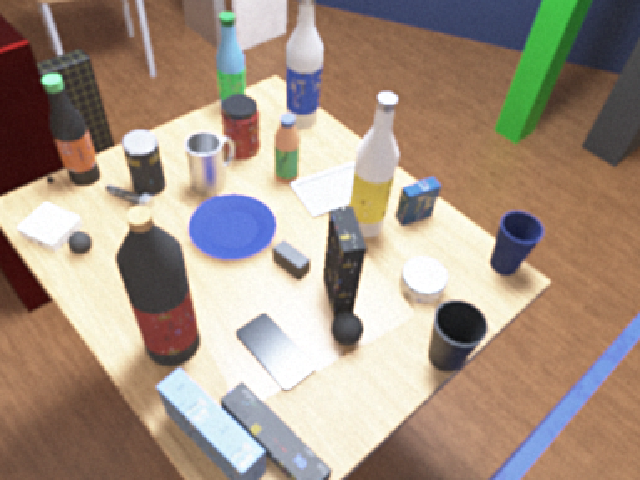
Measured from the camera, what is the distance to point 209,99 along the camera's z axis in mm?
2728

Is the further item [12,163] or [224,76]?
[12,163]

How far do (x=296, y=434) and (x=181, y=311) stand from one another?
243 millimetres

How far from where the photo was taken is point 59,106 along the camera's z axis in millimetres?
1028

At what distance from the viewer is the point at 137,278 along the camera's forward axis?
0.74m

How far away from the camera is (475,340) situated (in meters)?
0.91

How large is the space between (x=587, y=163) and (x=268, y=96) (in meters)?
1.82

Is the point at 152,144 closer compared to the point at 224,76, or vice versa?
the point at 152,144

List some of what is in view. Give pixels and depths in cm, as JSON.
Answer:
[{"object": "jar", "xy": [241, 126], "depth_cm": 116.4}, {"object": "bottle", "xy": [229, 61], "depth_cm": 122.3}, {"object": "plate", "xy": [233, 226], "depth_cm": 110.8}, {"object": "box", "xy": [343, 260], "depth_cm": 87.1}]

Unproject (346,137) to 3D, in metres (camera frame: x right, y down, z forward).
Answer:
(0.062, -0.233, 1.310)

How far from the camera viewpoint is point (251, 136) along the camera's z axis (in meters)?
1.19

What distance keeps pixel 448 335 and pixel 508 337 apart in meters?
1.12

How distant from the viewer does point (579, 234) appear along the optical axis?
2.31 meters

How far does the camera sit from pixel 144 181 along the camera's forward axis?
1.11 m

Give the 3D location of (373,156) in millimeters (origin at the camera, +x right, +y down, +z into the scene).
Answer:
(91, -142, 970)

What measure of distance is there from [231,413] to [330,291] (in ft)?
0.88

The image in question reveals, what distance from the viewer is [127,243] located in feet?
2.38
